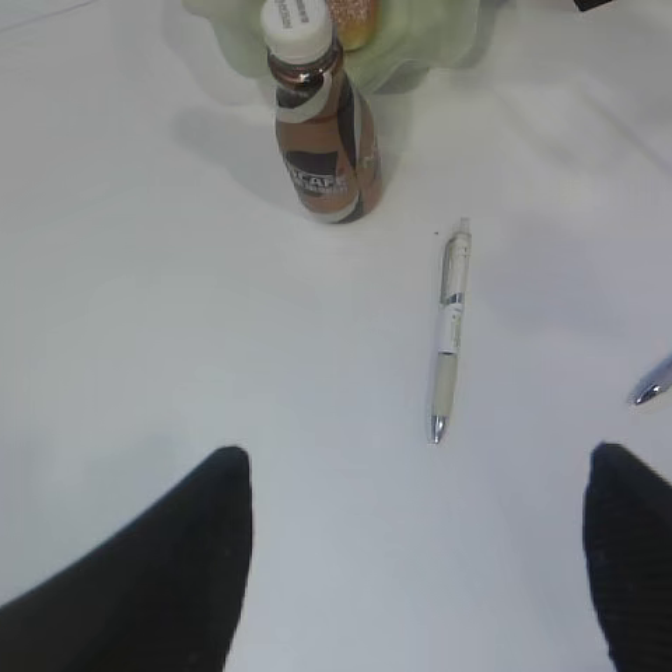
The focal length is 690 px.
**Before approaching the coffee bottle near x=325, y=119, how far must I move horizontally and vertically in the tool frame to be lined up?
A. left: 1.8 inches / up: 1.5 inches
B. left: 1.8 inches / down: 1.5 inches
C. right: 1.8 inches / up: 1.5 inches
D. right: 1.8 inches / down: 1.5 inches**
A. left: 1.8 inches / up: 1.5 inches

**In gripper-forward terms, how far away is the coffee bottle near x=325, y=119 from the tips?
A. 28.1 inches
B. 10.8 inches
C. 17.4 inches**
B. 10.8 inches

